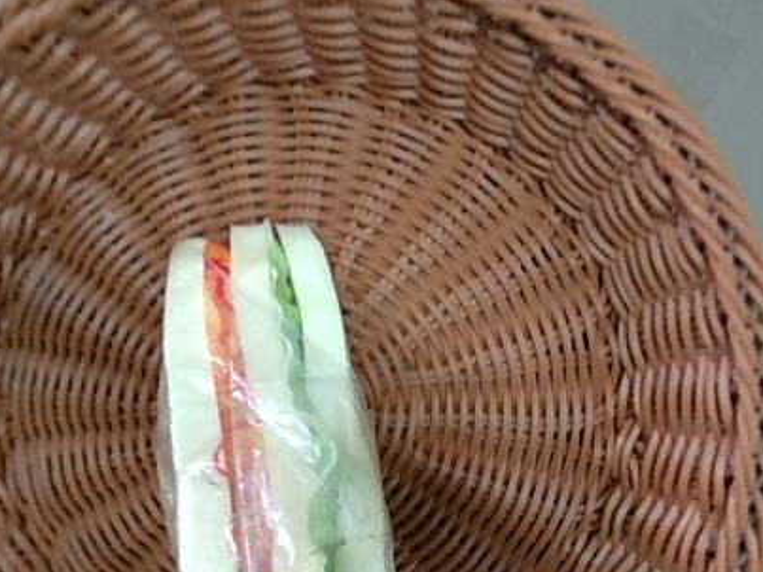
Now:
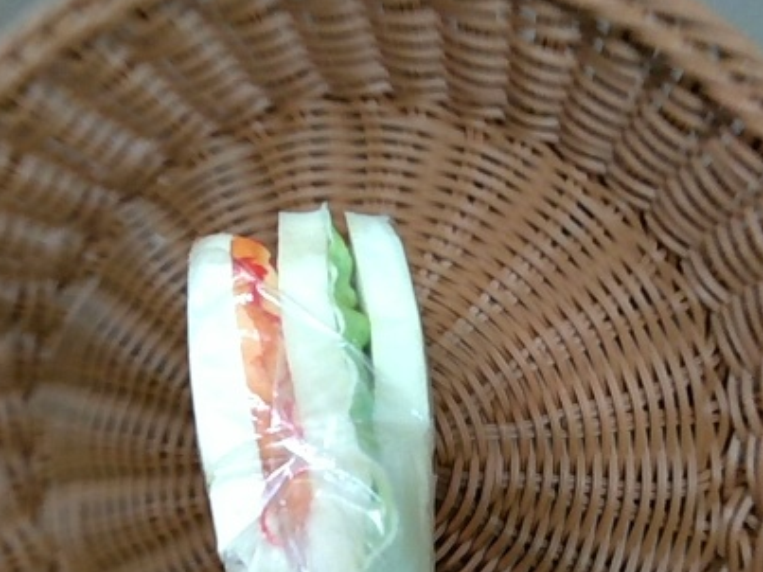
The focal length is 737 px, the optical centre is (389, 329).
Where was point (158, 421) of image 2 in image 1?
[114, 380]
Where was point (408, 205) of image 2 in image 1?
[333, 179]
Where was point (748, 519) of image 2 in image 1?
[636, 445]
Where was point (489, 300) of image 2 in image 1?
[408, 261]
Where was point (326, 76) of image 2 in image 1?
[256, 63]
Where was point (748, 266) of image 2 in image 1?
[628, 225]
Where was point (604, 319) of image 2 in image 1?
[510, 275]
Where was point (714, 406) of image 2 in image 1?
[607, 349]
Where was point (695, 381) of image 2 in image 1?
[590, 328]
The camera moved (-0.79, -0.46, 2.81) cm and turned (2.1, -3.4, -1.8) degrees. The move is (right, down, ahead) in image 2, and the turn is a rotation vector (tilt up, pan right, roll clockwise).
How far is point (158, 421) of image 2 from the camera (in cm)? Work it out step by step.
Match in image 1: (114, 380)
Lens distortion: small
With the camera's turn undone = (114, 380) rotated by (-2.1, 3.4, 1.8) degrees = (160, 398)
Disparity in y = 398 - 421 = -23 px
Pixels from centre = 398 - 329 = 69 px
Depth = (focal length * move down - pixels from centre * move ahead) / disparity = (737 * (-0.46) - 69 * 2.81) / (-23) = (-339.02 - 193.89) / (-23) = -532.91 / (-23) = 23.2 cm
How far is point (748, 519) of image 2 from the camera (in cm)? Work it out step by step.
Match in image 1: (636, 445)
Lens distortion: small
With the camera's turn undone = (636, 445) rotated by (-2.1, 3.4, 1.8) degrees = (683, 484)
Disparity in x = 683 - 748 = -65 px
Pixels from centre = 683 - 389 = 294 px
Depth = (focal length * move right - pixels from centre * move ahead) / disparity = (737 * (-0.79) - 294 * 2.81) / (-65) = (-582.23 - 826.14) / (-65) = -1408.37 / (-65) = 21.7 cm
